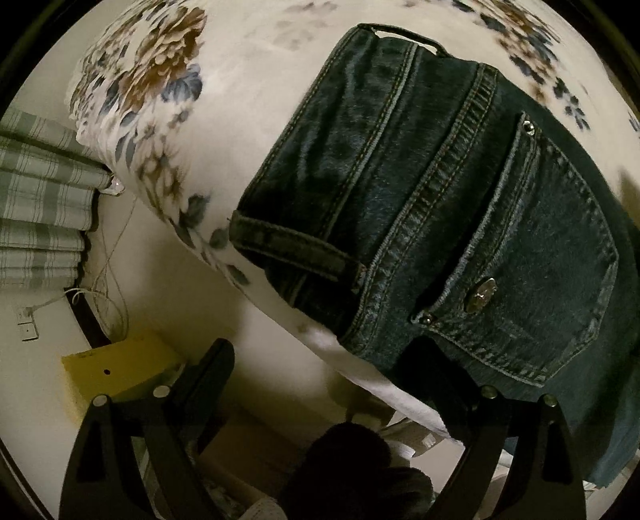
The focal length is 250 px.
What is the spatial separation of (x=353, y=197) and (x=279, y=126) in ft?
0.222

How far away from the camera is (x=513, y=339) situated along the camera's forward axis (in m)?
0.095

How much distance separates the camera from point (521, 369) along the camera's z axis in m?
0.096

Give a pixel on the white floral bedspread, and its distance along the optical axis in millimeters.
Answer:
(255, 119), 126 millimeters

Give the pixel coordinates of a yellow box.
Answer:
(120, 367)

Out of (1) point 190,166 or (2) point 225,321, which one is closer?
(1) point 190,166

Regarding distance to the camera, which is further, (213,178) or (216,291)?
(216,291)

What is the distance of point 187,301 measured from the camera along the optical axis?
0.675 meters

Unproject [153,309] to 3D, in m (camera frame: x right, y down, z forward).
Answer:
(-0.594, 0.132, 0.709)

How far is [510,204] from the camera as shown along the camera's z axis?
87 mm

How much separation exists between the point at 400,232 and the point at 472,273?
38 millimetres

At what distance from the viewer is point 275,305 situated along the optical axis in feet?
0.475

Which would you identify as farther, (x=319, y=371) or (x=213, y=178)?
(x=319, y=371)

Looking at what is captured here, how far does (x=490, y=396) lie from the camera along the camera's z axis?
0.065 metres

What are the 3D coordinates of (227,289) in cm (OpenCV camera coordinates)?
(-26.1, 4.8, 63.8)

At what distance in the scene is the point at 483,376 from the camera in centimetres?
10.3

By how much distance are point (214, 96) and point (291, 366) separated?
22.66 inches

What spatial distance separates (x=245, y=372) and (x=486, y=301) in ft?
2.075

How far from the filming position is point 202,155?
0.451 ft
